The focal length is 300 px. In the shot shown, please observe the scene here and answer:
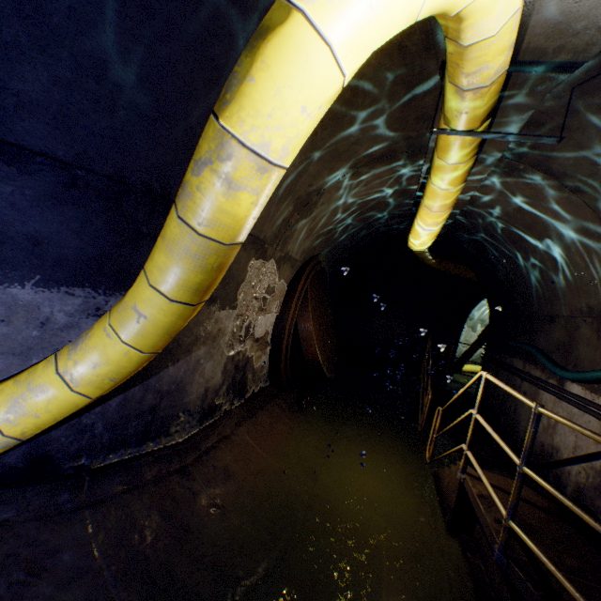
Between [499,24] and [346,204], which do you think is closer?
[499,24]

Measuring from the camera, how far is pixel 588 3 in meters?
1.77

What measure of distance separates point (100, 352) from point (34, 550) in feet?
5.69

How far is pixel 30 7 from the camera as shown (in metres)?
1.74

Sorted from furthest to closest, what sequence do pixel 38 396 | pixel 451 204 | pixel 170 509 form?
1. pixel 451 204
2. pixel 170 509
3. pixel 38 396

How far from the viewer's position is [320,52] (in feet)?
3.87

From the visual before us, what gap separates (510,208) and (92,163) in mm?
5379

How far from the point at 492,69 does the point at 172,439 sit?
4.33m

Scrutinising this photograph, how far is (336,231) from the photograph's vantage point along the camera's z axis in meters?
6.18

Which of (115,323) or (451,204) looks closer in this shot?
(115,323)

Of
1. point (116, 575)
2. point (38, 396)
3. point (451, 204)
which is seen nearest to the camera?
point (38, 396)

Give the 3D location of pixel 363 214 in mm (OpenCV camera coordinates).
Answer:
(1283, -1739, 6082)

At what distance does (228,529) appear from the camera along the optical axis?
3.06 meters

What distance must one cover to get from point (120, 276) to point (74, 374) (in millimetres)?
952

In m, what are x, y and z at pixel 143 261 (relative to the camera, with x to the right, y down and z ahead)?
(-1.39, -0.34, 2.66)

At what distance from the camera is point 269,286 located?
4.75 metres

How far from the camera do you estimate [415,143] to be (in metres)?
3.76

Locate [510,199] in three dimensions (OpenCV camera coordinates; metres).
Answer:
(3.09, -1.49, 4.43)

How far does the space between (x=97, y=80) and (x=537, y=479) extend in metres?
4.27

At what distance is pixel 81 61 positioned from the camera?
1944 millimetres

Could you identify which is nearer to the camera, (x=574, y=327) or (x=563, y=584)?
(x=563, y=584)

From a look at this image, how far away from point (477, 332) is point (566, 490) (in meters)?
13.5

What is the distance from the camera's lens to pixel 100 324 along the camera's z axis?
1934mm
